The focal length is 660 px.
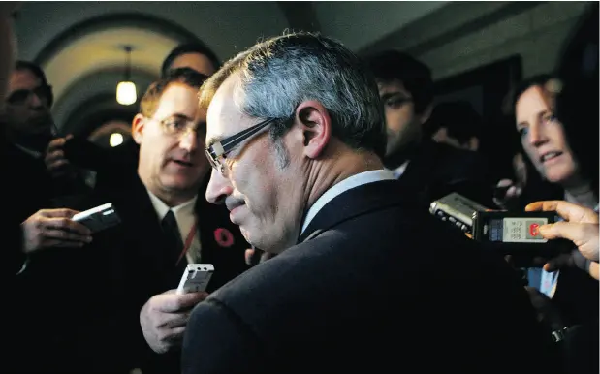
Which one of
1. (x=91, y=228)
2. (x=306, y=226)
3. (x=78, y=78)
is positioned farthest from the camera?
(x=78, y=78)

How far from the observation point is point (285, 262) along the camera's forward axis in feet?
1.87

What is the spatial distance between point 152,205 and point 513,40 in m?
0.98

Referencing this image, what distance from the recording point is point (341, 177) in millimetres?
746

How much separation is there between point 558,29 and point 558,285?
0.69m

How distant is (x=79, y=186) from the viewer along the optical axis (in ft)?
4.43

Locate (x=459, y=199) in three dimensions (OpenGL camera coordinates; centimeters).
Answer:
(31, -2, -127)

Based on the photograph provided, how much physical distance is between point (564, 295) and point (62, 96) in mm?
1147

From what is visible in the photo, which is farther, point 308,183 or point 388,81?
point 388,81

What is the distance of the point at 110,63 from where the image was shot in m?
1.57

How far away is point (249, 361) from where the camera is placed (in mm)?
526

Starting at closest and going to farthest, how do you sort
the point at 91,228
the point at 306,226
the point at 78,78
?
the point at 306,226 → the point at 91,228 → the point at 78,78

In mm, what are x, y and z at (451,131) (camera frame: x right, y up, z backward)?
(392, 144, -1701)

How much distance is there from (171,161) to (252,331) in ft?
2.81

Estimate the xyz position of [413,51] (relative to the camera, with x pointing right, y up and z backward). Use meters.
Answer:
(0.30, 0.35, -1.72)

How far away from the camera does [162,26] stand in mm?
1615

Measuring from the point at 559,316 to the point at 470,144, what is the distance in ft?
1.78

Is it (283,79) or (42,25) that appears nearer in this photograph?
(283,79)

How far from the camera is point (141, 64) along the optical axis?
1512 mm

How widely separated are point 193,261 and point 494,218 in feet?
1.94

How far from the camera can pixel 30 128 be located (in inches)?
53.6

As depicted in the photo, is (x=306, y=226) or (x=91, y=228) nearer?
(x=306, y=226)

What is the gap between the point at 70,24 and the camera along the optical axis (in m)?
1.54
